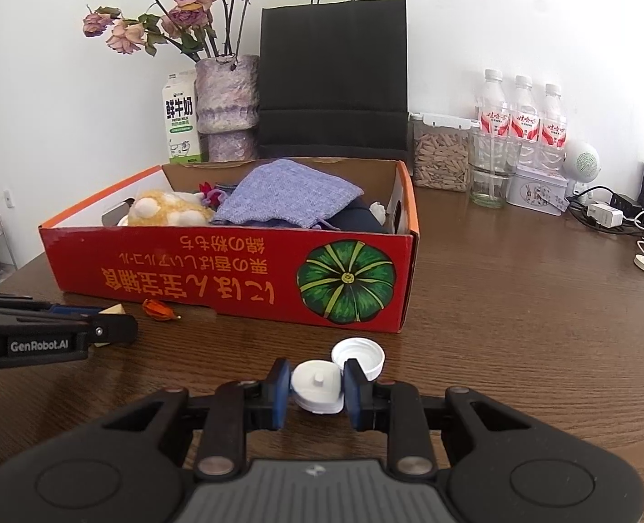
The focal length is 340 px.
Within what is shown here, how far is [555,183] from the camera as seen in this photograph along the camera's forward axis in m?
0.449

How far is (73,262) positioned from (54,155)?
1.005 meters

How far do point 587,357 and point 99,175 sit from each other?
3.773 ft

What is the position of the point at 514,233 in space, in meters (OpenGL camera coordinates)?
(0.248, 0.040, -0.385)

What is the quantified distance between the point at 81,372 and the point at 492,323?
0.981 ft

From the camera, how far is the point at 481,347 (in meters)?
0.205

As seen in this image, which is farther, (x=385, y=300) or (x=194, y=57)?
(x=194, y=57)

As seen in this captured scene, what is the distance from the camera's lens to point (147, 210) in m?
0.283

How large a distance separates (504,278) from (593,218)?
1.115 ft

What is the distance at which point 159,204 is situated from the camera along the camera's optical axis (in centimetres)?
28.9

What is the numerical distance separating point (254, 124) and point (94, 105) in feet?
1.930

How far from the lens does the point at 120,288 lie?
248 millimetres

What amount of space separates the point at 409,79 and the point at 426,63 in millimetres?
49

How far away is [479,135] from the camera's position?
1.569 feet

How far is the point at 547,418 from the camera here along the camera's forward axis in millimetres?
147

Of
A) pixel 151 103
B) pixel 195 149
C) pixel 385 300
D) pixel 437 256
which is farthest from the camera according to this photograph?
pixel 151 103

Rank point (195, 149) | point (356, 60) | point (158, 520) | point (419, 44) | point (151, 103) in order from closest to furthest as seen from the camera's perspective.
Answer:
point (158, 520) → point (356, 60) → point (419, 44) → point (195, 149) → point (151, 103)

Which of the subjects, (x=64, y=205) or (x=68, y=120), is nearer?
(x=68, y=120)

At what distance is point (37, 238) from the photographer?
1.084m

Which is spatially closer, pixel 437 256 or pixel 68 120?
pixel 437 256

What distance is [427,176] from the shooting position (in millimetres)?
544

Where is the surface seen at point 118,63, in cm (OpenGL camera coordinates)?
(-53.8, 54.6, -66.9)

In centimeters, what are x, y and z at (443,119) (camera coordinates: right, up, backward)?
(19.3, 23.1, -48.5)
